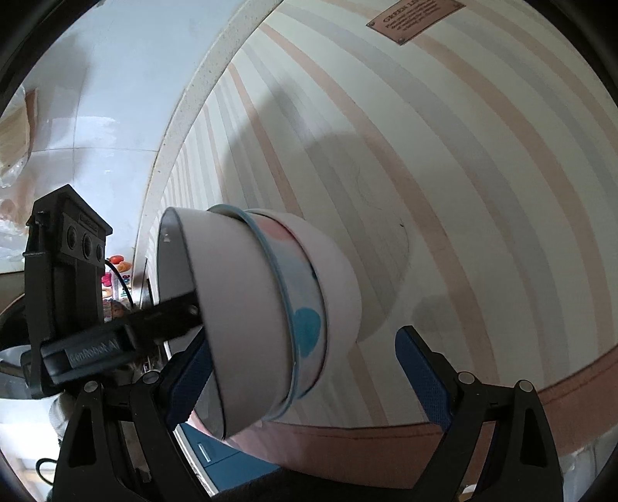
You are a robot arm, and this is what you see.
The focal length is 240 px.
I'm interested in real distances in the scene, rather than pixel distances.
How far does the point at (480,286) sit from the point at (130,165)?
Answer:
54.5 cm.
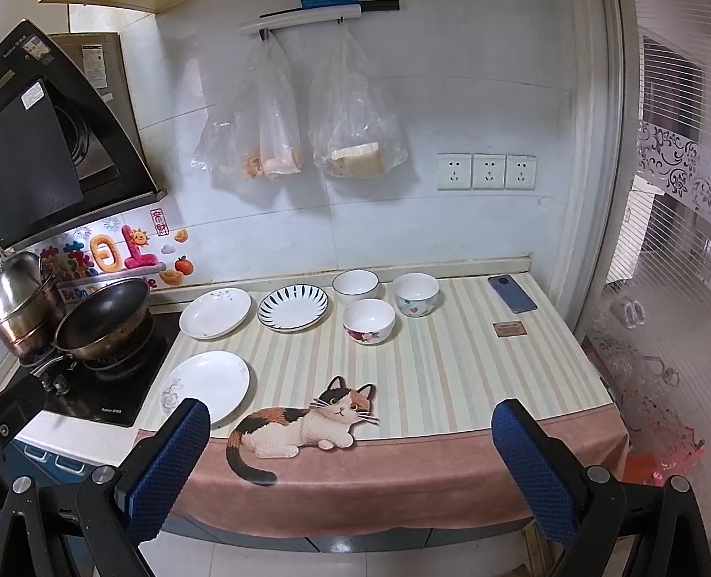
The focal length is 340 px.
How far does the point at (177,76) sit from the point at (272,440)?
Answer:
83.7 cm.
